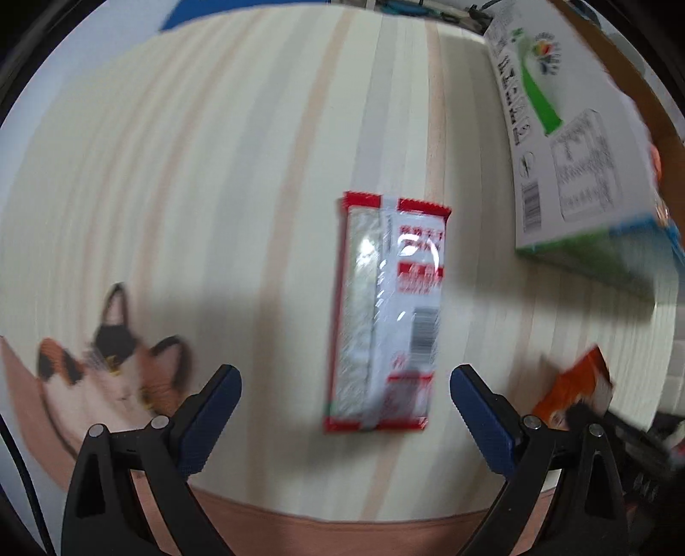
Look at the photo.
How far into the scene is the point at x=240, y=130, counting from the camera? around 0.145 m
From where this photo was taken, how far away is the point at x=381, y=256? around 0.143 m
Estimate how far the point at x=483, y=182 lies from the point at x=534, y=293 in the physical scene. around 0.086 m
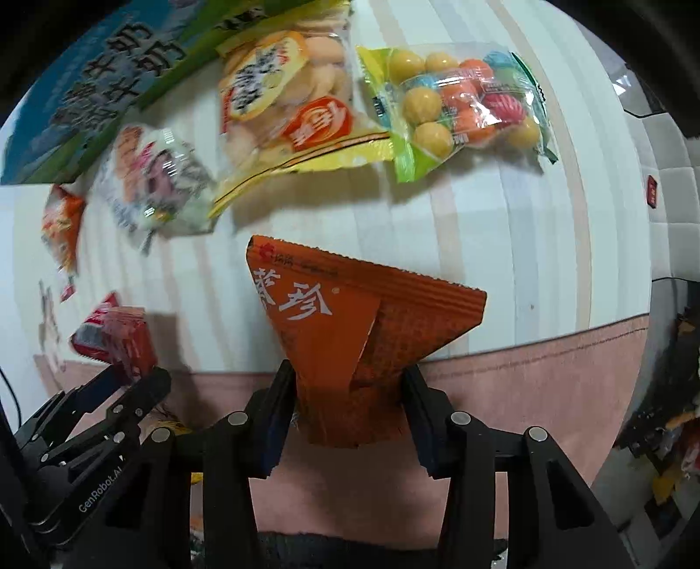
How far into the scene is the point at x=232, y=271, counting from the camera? around 0.134 m
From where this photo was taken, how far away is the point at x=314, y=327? around 0.078 m
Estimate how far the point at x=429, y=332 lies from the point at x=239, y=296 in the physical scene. around 0.103 m
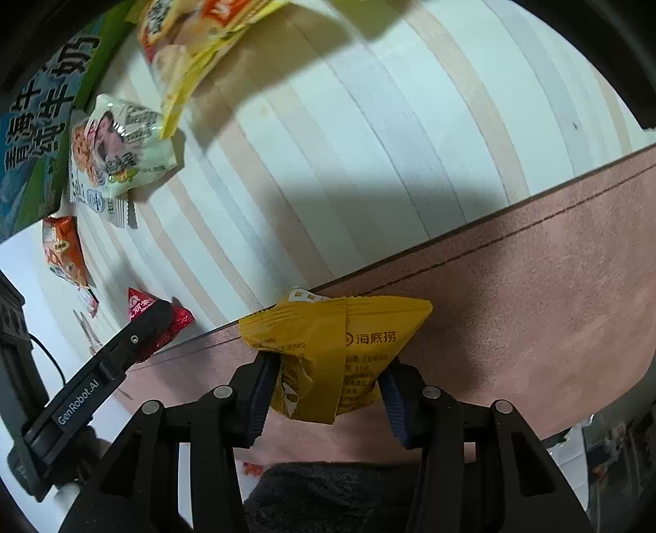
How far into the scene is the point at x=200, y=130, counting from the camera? around 0.094 m
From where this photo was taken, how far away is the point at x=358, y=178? around 0.092 m
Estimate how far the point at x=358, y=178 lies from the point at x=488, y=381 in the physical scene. around 0.142 m
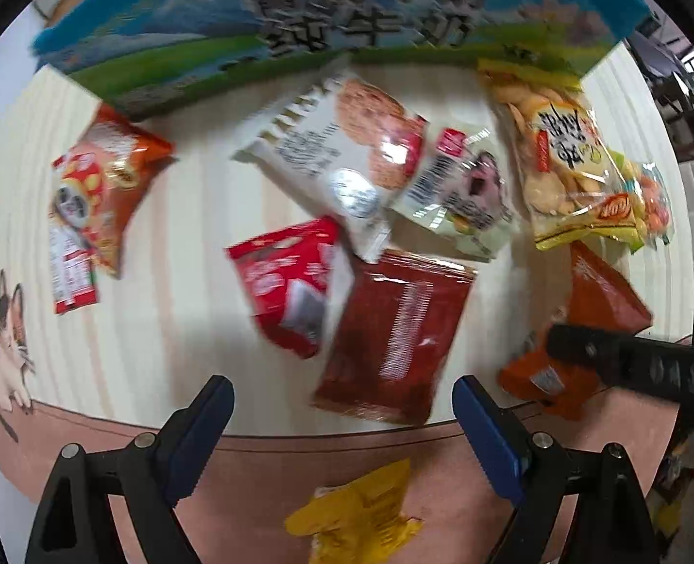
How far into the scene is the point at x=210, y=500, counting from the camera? around 0.149 m
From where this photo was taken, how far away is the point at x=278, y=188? around 0.153 m
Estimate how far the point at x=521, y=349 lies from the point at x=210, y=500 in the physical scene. around 0.227 m
